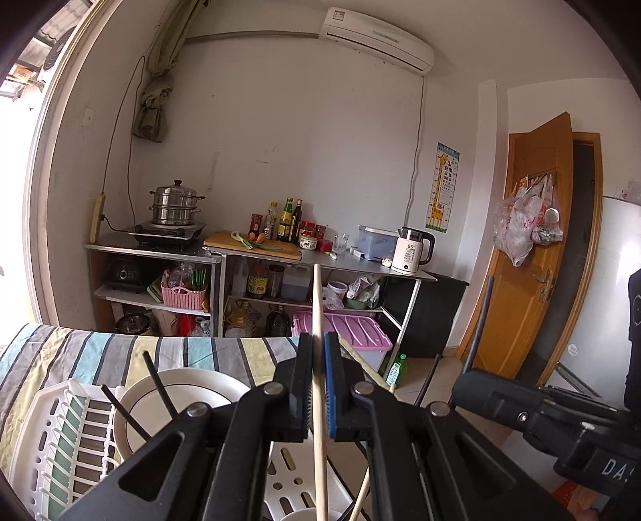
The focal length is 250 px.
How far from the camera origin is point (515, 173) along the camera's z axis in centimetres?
136.7

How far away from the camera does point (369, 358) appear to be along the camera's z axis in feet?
4.184

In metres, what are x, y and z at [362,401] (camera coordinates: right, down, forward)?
(0.015, 0.042, 0.073)

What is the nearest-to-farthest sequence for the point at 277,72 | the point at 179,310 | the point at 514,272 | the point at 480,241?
the point at 179,310 < the point at 277,72 < the point at 514,272 < the point at 480,241

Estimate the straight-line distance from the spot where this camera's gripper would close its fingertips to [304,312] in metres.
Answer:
1.386

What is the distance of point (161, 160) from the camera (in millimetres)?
1169

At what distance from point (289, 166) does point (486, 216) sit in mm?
1494

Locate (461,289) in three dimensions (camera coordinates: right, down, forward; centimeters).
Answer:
(113.3, 10.9, 168.9)

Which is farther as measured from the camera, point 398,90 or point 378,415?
point 398,90

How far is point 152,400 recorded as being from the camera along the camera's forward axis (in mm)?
183

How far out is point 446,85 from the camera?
135.1 centimetres

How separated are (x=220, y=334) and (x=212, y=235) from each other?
19.62 inches

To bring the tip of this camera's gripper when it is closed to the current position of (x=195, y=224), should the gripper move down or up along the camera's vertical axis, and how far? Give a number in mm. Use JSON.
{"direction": "up", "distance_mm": 300}

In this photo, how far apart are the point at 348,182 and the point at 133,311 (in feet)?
5.027

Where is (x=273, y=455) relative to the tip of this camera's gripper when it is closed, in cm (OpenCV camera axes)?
(-4.9, 17.1, 9.4)

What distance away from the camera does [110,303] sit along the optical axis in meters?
1.034

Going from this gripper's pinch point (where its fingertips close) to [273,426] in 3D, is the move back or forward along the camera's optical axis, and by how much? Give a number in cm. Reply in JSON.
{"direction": "back", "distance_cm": 6.4}

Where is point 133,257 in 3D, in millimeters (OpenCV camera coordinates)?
(-936, -93, 1002)

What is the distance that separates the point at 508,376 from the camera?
3.473ft

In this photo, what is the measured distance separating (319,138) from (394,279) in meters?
1.039

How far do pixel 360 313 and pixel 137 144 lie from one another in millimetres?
1826

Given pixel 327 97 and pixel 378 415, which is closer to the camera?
pixel 378 415

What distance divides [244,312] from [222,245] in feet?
1.687

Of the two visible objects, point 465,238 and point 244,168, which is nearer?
point 244,168

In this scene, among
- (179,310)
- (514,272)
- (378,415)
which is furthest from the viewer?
(514,272)

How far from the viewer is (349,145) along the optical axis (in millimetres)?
1414

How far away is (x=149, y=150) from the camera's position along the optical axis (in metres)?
1.118
